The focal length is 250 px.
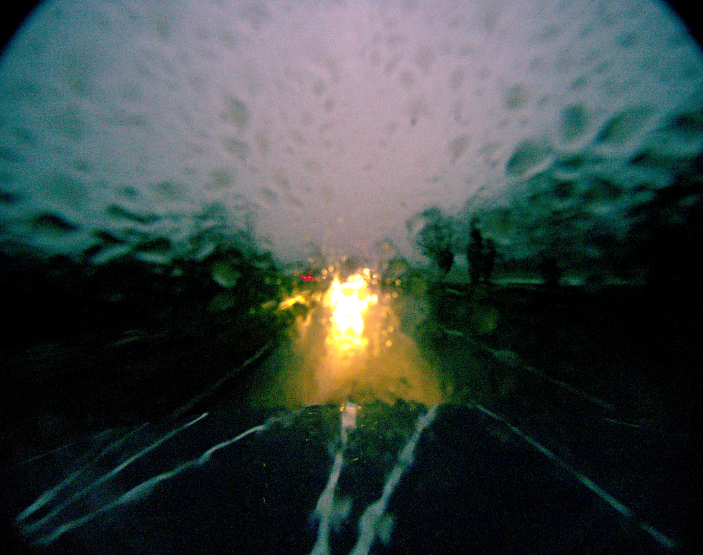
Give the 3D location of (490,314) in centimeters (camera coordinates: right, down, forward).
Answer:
(542, 133, 973)

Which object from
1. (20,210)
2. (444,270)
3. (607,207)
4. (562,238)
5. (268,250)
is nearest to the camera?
(607,207)

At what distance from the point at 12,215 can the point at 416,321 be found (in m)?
28.6

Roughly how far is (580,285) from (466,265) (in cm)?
1325

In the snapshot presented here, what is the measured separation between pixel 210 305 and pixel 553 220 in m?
22.5

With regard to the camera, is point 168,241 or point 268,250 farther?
point 268,250

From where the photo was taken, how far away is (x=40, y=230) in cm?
1817

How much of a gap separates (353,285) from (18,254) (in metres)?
25.6

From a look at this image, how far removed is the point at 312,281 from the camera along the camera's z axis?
6566 cm

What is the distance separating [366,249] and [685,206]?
144 ft

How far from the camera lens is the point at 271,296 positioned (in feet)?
81.6

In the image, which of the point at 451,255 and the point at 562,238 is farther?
the point at 451,255

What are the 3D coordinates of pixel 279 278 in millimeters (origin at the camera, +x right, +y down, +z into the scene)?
(-10023, -299, 33621)

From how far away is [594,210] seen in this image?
9.63m

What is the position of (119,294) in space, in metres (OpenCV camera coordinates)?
(-16.00, 1.01, 16.93)

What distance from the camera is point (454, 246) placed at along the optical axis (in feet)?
127

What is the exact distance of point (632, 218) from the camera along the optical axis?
701 inches

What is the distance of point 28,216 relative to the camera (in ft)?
58.9

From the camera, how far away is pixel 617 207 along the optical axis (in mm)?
10207

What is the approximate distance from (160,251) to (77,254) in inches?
382

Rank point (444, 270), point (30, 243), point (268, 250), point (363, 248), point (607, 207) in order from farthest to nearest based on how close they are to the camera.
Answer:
point (363, 248), point (268, 250), point (444, 270), point (30, 243), point (607, 207)

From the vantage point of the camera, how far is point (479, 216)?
3612 centimetres

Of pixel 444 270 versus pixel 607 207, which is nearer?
pixel 607 207
